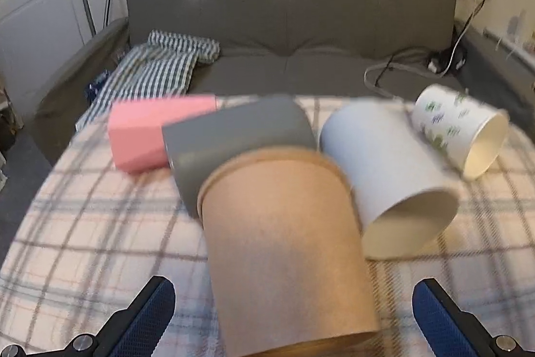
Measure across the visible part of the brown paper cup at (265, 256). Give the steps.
Real size ≈ 7.1 cm
Edge pixels: (209, 268), (360, 237)
Size in pixels = √((360 − 209)² + (268 − 237)²) = 154 px
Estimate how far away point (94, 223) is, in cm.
21.4
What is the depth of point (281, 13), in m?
0.827
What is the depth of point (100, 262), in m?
0.190
